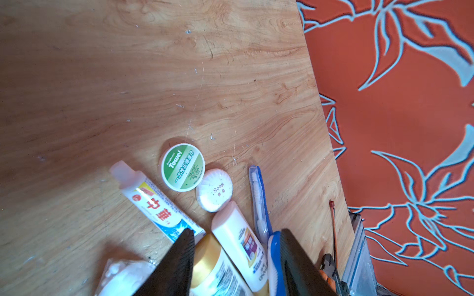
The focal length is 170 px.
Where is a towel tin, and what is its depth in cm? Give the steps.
Pixel: (183, 167)
Edges: (175, 145), (190, 190)
Size in pixels = √((190 - 175)² + (190 - 145)²) = 47 px
True size ≈ 4.5 cm
Depth = focal length · true size / size in pixels = 170 · 4.5 / 47 = 16.3 cm
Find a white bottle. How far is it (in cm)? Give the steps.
Pixel: (241, 246)
Edges: (228, 255), (257, 238)
Size in pixels = √((257 - 228)² + (255 - 238)²) = 34 px
True size ≈ 4.0 cm
Depth = focal length · true size / size in pixels = 170 · 4.0 / 34 = 20.0 cm
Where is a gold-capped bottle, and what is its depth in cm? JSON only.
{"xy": [213, 266], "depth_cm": 16.2}
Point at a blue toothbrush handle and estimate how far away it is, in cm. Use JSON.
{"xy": [274, 258], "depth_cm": 20.6}
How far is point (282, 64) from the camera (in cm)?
31.8
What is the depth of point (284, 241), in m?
0.086
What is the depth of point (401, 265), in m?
0.506
